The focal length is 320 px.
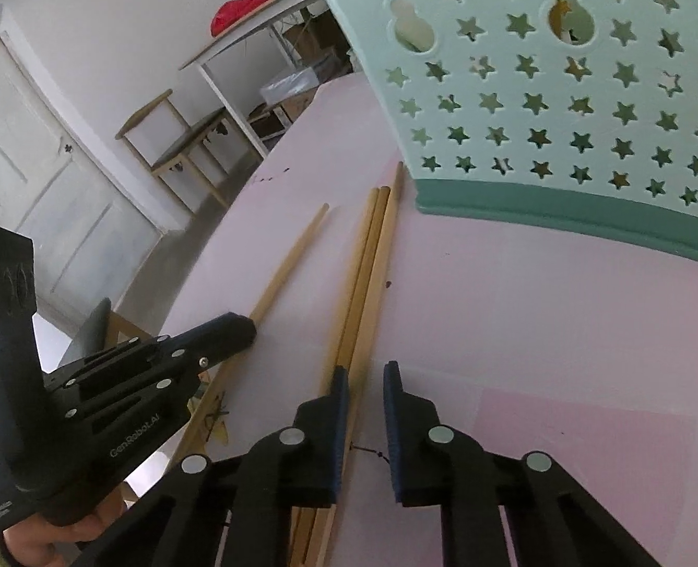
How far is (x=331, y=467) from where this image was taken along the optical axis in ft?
0.225

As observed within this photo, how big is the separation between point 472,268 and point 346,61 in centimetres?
147.1

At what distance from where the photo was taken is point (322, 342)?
0.156 meters

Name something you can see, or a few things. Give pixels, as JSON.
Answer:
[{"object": "door", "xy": [17, 134]}]

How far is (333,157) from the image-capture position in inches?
10.60

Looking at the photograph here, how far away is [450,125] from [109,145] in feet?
5.847

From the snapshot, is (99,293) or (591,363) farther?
(99,293)

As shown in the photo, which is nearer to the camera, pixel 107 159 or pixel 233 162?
pixel 107 159

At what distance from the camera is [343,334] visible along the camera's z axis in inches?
5.83

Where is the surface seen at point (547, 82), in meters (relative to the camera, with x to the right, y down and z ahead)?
(0.077, -0.081, 0.091)

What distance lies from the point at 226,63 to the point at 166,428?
7.248 ft

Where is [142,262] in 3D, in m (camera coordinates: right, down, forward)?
(-1.265, -0.138, 1.668)

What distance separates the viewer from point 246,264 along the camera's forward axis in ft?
0.743

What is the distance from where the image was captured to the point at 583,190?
11.9cm

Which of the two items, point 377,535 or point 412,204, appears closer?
point 377,535

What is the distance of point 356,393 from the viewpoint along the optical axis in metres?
0.129

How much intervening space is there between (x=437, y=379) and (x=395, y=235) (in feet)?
0.286

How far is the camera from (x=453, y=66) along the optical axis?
0.108 metres
